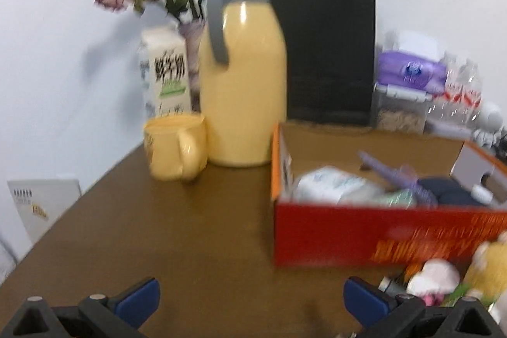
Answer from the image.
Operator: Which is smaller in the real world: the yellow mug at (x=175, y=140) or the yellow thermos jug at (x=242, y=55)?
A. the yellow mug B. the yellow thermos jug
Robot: A.
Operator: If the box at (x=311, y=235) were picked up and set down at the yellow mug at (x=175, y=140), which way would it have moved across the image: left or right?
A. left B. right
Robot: A.
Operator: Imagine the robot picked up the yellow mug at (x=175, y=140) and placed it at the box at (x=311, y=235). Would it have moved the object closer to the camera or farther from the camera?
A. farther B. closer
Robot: B.
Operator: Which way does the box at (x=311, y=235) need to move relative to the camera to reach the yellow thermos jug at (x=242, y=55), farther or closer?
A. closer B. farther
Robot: B.
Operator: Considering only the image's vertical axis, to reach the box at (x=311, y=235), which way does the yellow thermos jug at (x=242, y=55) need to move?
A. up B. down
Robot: B.
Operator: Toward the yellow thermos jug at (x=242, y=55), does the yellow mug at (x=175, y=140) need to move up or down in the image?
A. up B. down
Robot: A.
